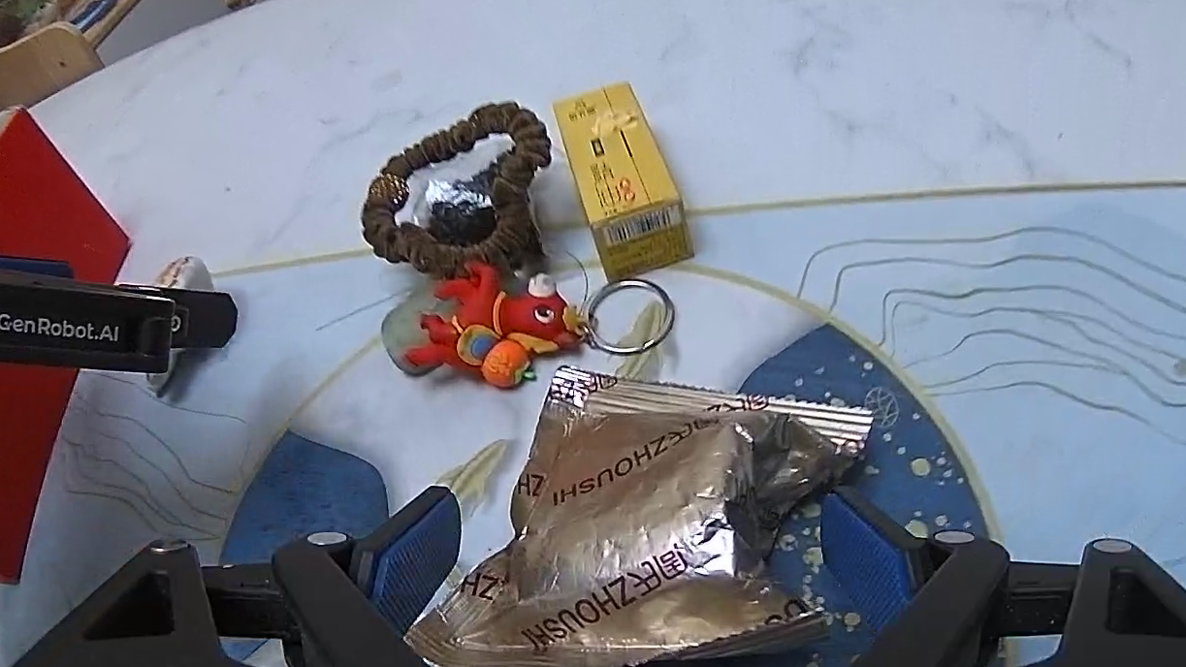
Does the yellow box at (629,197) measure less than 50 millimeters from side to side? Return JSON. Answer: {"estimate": true}
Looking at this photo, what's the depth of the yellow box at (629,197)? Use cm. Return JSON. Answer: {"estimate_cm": 22.9}
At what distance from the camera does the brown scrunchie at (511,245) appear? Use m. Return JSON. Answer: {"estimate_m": 0.237}
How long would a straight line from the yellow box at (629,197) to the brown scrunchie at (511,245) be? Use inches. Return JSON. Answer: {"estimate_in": 1.7}
